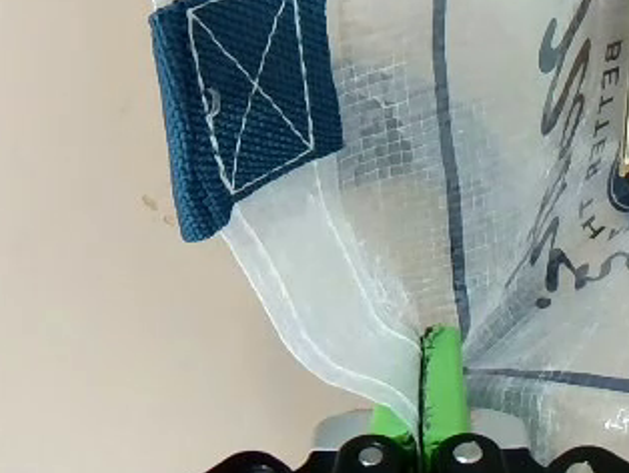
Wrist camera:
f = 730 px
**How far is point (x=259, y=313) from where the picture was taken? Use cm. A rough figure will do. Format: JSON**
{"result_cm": 38}

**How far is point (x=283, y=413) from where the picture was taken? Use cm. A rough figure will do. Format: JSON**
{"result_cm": 39}

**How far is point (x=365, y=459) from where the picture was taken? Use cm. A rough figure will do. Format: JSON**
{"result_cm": 11}

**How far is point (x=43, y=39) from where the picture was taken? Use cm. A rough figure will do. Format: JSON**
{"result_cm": 37}

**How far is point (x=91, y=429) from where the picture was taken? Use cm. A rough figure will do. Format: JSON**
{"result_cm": 44}

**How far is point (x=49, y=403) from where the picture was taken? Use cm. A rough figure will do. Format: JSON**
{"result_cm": 44}

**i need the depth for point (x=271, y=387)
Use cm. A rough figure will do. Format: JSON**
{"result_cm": 39}

